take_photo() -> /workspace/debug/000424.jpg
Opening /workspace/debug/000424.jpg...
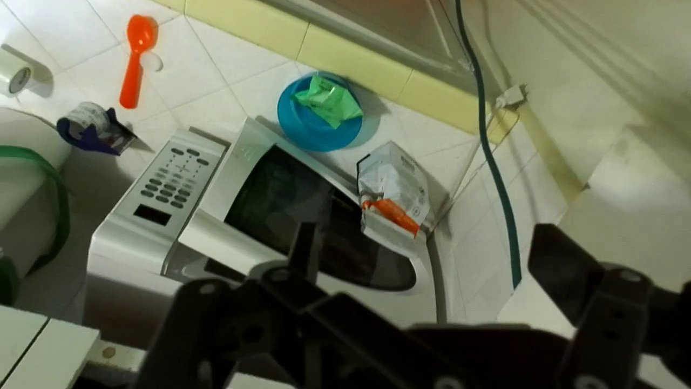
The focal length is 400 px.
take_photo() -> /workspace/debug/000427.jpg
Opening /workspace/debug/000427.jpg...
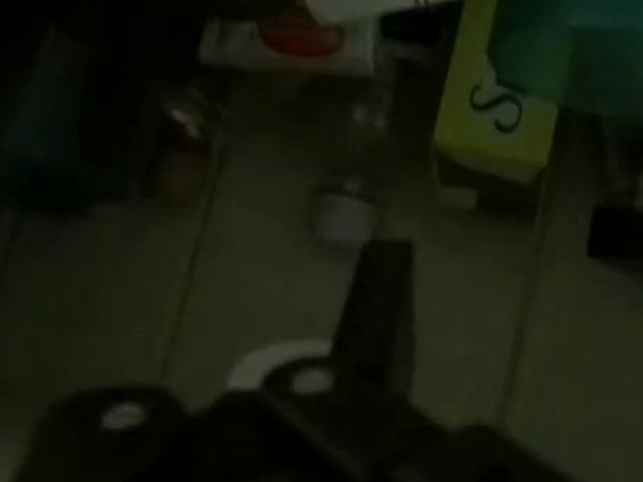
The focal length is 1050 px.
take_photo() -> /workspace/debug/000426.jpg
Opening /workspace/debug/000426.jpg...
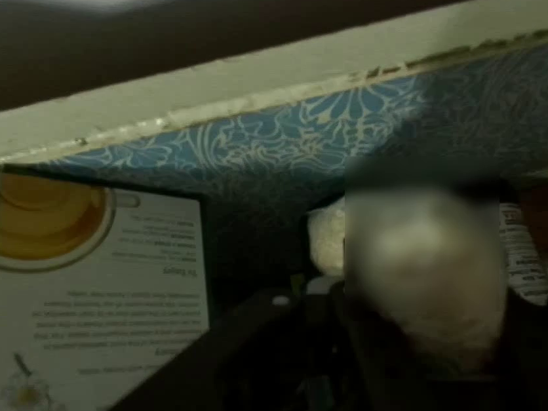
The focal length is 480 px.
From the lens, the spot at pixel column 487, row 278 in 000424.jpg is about 546 mm away.
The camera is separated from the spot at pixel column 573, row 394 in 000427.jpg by 504 mm.
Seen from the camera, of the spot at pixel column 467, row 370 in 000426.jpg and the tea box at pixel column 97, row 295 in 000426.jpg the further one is the tea box at pixel column 97, row 295 in 000426.jpg.
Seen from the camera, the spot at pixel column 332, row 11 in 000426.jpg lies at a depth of 266 mm.
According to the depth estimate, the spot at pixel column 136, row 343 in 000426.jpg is 174 mm from the camera.
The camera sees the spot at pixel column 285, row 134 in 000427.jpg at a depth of 519 mm.
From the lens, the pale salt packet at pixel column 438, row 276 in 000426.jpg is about 117 mm away.
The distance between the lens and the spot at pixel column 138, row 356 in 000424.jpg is 408 mm.
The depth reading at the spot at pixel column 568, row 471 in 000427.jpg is 502 mm.
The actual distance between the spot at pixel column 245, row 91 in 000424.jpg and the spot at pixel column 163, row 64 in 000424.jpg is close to 119 mm.
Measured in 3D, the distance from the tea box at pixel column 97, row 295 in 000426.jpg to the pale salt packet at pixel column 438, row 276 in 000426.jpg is 119 mm.
